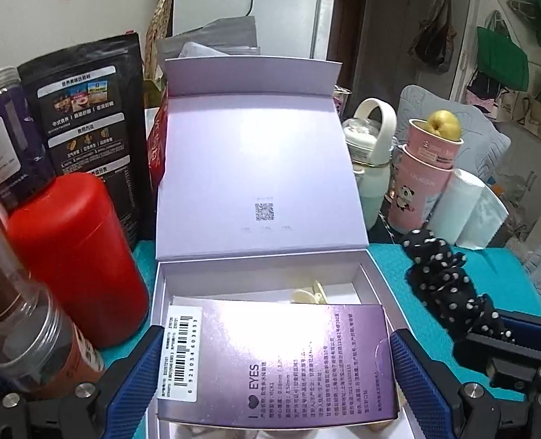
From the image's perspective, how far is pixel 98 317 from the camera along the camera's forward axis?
0.216m

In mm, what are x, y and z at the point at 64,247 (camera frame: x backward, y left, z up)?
(-175, 151, -17)

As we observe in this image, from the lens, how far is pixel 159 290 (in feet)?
0.840

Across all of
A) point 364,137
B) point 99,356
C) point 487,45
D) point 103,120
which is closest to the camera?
point 99,356

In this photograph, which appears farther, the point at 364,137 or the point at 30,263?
the point at 364,137

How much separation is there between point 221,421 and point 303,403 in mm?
29

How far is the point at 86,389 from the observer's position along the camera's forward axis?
0.063m

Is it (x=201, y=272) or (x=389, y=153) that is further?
(x=389, y=153)

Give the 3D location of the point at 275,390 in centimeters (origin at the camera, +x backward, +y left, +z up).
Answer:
(-8.9, -0.2, -5.9)

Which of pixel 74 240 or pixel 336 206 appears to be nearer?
pixel 74 240

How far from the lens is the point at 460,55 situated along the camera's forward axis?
136.2cm

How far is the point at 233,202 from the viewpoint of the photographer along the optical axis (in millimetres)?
299

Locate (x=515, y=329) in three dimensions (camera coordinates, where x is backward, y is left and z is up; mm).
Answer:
(-95, -118, -49)

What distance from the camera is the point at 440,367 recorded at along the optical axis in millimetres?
74

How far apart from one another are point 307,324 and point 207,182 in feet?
0.749

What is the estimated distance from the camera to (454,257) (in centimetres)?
11.7

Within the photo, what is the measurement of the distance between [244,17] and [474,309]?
1.730ft

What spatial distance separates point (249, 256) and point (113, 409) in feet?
0.739

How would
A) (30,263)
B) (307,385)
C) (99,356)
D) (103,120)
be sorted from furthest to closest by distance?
(103,120) > (99,356) > (30,263) > (307,385)

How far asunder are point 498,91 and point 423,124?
174.4cm

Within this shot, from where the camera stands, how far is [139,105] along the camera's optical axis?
0.275 m

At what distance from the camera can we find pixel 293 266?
0.985 ft

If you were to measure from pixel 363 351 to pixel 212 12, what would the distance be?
965 millimetres
